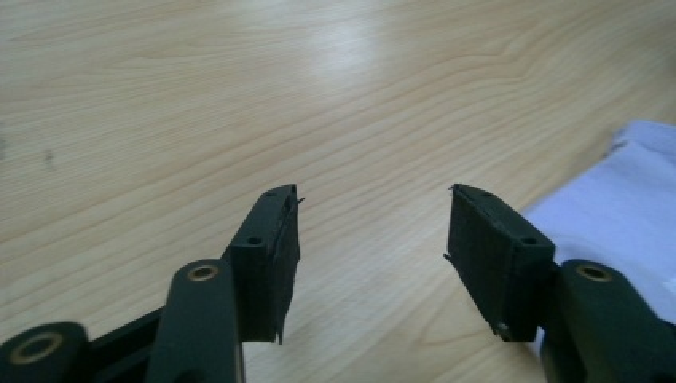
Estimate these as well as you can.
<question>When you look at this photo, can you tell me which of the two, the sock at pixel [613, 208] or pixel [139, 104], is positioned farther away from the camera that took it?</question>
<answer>Farther: pixel [139, 104]</answer>
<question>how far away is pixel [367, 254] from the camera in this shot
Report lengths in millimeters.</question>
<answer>It's about 159 millimeters away.</answer>
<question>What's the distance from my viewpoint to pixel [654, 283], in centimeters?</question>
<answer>That's 15.4 centimeters.</answer>
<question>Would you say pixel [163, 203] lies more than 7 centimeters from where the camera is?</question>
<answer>Yes.</answer>
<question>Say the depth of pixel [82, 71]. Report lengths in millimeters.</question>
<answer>Its depth is about 216 millimeters.</answer>
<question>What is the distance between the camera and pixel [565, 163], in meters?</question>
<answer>About 0.196 meters.</answer>
